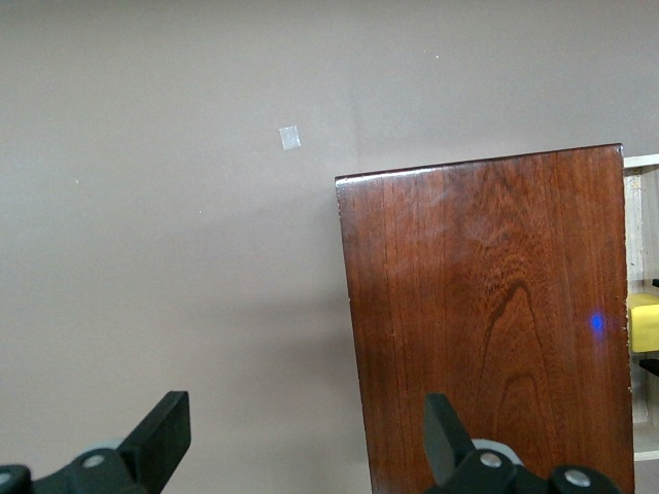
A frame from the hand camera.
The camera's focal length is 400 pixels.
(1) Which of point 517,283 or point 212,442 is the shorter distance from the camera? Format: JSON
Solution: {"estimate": "point 517,283"}
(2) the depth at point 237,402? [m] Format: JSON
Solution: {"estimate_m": 0.604}
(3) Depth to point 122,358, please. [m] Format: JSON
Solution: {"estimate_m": 0.601}
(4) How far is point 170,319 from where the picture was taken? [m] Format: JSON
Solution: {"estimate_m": 0.592}
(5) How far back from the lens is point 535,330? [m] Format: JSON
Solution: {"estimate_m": 0.370}
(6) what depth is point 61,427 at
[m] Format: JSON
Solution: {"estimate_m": 0.615}
